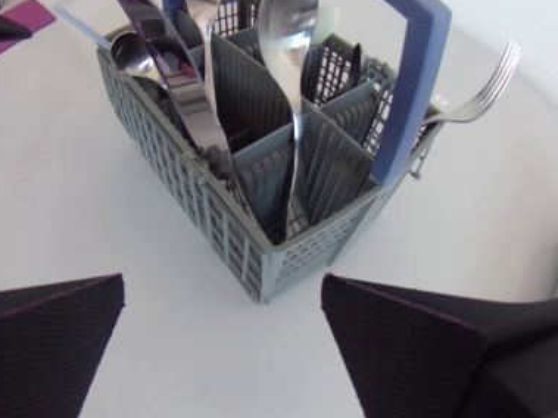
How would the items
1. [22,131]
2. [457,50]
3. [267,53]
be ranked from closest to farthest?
[267,53], [22,131], [457,50]

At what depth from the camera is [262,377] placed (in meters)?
0.216

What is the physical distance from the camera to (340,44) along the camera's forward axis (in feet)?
0.733

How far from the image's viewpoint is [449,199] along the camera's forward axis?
0.310 metres

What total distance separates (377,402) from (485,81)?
536 millimetres

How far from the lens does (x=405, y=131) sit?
5.12 inches

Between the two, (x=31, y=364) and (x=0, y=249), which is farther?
(x=0, y=249)

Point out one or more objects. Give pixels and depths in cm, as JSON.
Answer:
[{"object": "spoon", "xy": [287, 22], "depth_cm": 15.5}]

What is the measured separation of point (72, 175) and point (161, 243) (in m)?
0.123

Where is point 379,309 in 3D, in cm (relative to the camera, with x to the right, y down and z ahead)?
(2.5, 2.4, 7.6)

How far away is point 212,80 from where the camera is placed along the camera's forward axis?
0.228 m

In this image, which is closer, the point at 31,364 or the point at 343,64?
the point at 31,364

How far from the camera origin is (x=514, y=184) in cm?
33.3

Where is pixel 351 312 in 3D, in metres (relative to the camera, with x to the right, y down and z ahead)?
(0.021, 0.029, 0.090)

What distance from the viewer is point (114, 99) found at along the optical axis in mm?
243

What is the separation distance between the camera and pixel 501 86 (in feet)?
0.512

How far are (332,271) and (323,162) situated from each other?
4.03 inches

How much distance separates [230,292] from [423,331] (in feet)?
0.659
